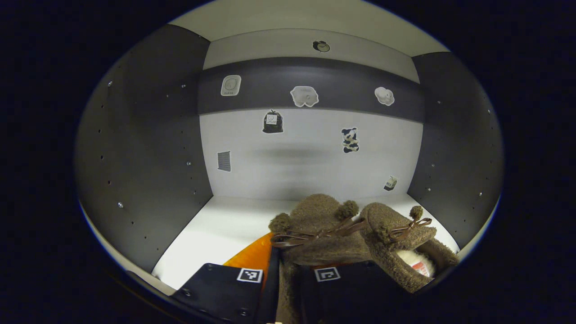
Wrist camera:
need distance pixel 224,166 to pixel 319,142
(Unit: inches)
roughly 8.0 inches
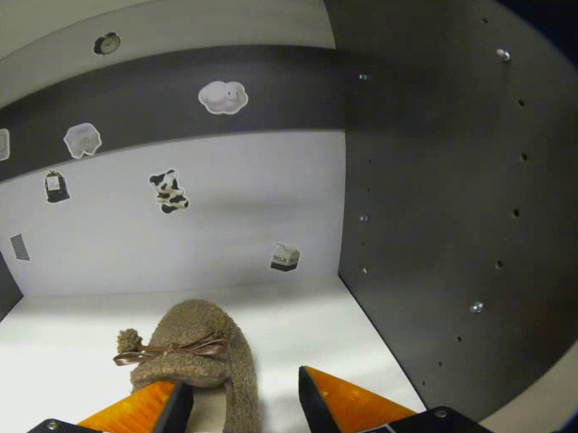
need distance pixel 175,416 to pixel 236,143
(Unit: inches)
roughly 10.6 inches
